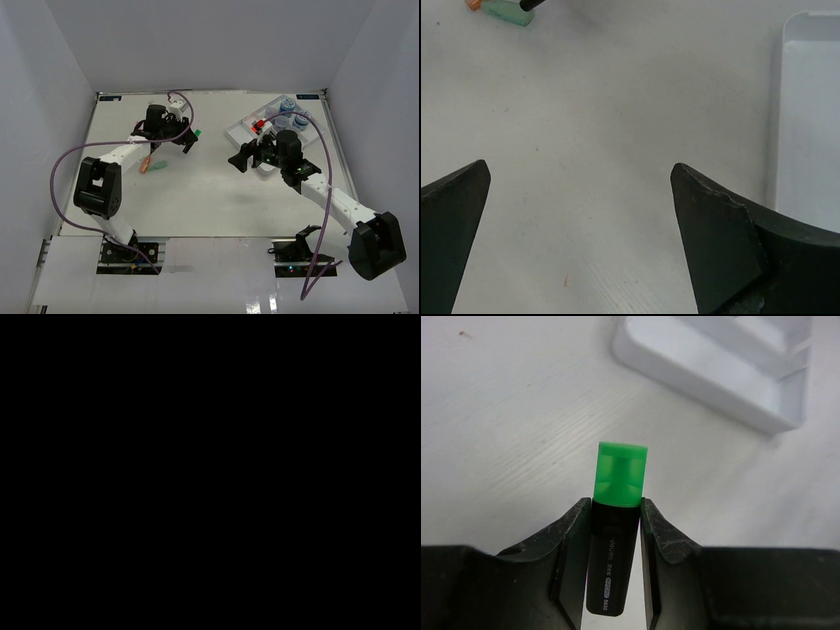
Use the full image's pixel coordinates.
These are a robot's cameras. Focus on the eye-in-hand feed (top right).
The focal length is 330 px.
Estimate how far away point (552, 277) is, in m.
0.31
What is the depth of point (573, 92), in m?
0.37
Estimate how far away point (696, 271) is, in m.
0.12
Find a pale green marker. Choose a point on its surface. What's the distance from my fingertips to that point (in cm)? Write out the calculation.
Where the fingertips would meet: at (579, 171), depth ≈ 14.9 cm
Pale green marker: at (509, 12), depth ≈ 42.8 cm
Ahead = object depth − fingertip depth = 42.8 − 14.9 = 27.9 cm
Right of the fingertips ≈ -10.3 cm
Down from the fingertips ≈ -17.5 cm
Straight-line distance = √(ahead² + right² + down²) = √(27.9² + (-10.3)² + (-17.5)²) = 34.5 cm
